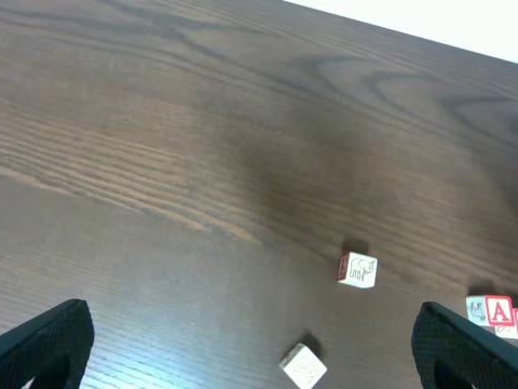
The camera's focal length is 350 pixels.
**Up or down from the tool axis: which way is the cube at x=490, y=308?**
For pointing at the cube at x=490, y=308, the required vertical shift in the gripper frame is down.

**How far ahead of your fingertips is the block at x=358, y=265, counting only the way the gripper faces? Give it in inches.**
That'd be 8.8in.

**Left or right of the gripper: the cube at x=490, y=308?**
Going by the photo, right.

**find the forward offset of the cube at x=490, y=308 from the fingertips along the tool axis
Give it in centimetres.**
About 20.2cm along the axis.

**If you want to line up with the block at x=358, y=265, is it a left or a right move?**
Right.

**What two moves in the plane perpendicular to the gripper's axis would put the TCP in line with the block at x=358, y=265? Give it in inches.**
Move the gripper 4.5in to the right and 6.0in down.

